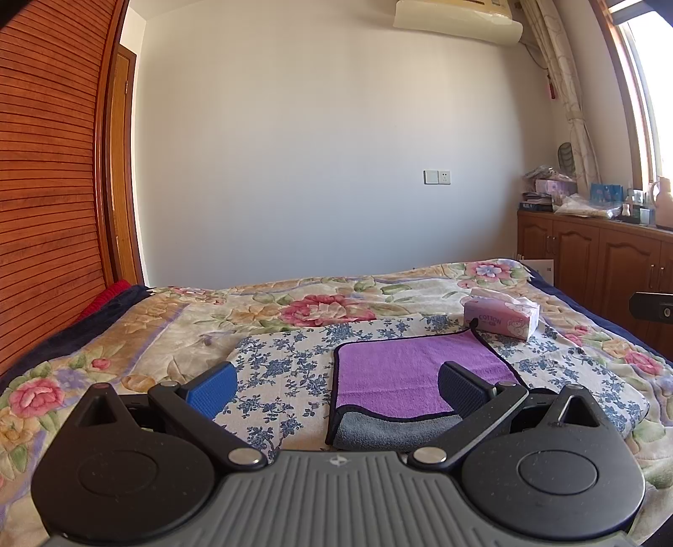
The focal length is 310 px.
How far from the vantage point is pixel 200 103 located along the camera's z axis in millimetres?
1563

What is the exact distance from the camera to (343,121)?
165.8 centimetres

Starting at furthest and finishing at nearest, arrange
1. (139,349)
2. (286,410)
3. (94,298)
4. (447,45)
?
(447,45) > (94,298) > (139,349) > (286,410)

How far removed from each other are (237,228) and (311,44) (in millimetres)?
1277

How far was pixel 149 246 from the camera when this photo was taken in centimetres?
180.1

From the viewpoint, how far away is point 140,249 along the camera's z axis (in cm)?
176.7

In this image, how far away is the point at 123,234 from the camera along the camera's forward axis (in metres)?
1.591

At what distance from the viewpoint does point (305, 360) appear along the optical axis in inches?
22.26

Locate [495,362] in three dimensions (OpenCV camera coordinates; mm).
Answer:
(264, 120, 478)

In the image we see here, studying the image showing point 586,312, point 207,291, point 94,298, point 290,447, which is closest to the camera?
point 290,447

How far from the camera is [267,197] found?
1.764 m

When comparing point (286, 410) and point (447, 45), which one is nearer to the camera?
point (286, 410)

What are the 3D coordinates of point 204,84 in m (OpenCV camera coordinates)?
(-0.861, -1.315, 1.526)

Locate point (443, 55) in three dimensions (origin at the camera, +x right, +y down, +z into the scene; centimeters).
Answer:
(68.2, -155.1, 153.5)

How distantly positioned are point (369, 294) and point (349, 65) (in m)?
1.501

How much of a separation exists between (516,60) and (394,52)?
0.940 metres

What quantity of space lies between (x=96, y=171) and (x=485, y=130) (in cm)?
209.1

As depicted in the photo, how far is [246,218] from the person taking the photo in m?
1.792

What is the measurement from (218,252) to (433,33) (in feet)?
6.724

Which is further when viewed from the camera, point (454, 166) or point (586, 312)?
point (454, 166)

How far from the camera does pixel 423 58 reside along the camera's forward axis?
154.4 cm

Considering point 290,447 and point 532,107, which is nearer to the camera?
point 290,447

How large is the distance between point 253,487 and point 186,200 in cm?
202.4
